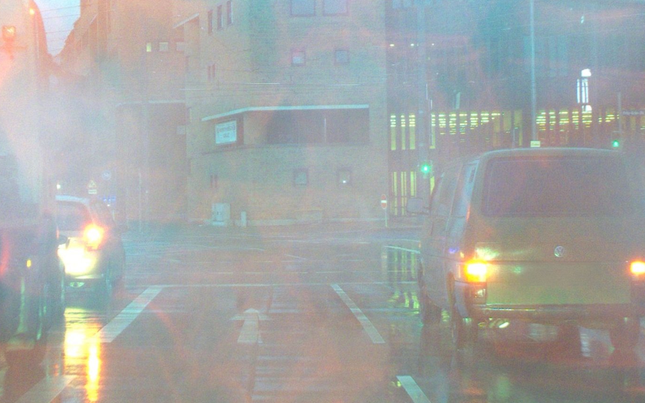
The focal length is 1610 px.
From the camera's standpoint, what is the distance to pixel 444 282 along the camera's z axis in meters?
14.5

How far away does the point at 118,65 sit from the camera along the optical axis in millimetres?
9240

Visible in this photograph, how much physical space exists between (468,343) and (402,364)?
0.62 metres

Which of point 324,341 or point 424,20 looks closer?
point 324,341

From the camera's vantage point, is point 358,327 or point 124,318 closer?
point 358,327

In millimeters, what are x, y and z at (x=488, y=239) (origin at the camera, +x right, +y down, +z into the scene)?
(1487, 334, 14489)

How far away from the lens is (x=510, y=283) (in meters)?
14.5

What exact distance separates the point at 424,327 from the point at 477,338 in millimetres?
489

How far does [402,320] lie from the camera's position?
1454 cm

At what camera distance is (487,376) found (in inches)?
566

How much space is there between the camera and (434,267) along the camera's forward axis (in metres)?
14.5

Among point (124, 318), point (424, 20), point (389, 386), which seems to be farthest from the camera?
point (424, 20)

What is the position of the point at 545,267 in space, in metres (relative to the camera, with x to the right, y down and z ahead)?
(2.00, 0.58, 14.46)

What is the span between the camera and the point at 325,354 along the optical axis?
47.7ft

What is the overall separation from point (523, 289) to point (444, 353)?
91 centimetres

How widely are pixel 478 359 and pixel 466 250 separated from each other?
98cm

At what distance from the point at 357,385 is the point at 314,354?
0.52 m

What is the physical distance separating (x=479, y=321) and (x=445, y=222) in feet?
3.05

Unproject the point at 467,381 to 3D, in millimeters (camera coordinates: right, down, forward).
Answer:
(1298, 1606, 14476)

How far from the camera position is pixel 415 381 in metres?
13.0

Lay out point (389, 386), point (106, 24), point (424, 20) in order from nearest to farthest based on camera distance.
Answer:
point (106, 24), point (389, 386), point (424, 20)

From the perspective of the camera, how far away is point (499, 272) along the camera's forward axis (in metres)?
14.6

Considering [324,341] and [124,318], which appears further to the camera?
[124,318]
